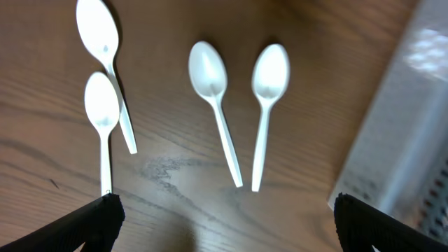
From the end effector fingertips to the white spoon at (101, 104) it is 20.5 centimeters.
